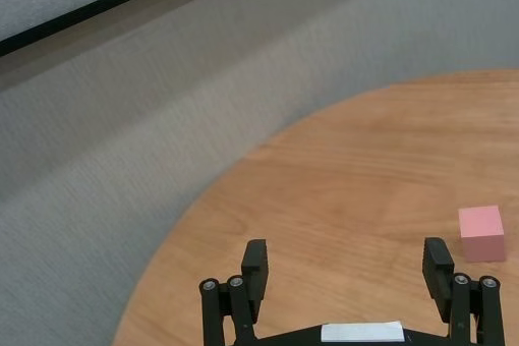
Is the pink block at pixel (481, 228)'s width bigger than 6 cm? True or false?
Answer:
false
